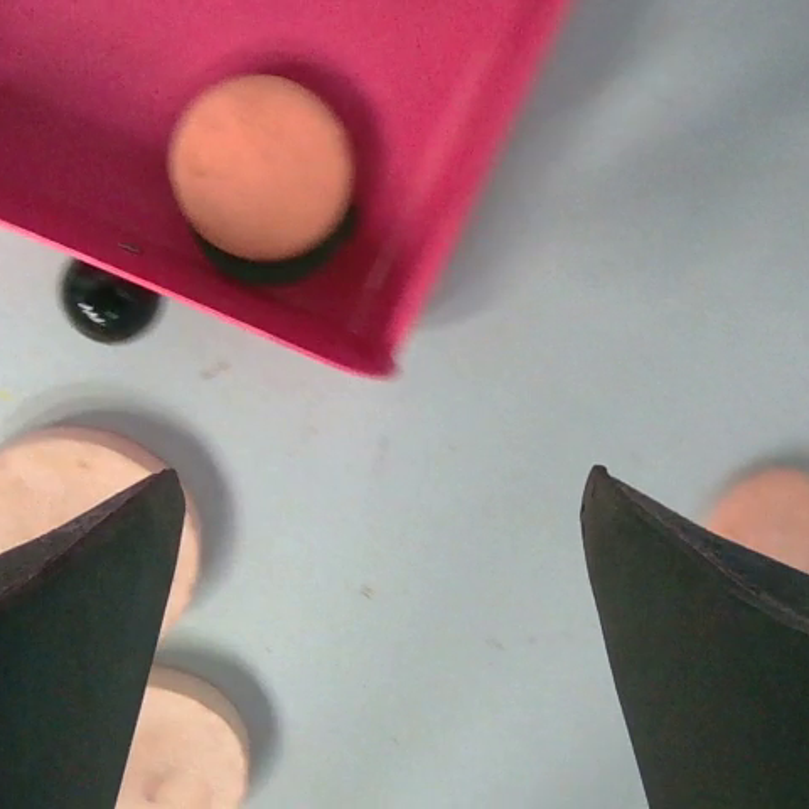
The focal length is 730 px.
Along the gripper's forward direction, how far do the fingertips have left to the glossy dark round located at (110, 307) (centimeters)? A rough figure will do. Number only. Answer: 8
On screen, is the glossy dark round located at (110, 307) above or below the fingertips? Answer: above
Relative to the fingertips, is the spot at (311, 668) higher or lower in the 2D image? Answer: lower
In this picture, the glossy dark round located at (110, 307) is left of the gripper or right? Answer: left
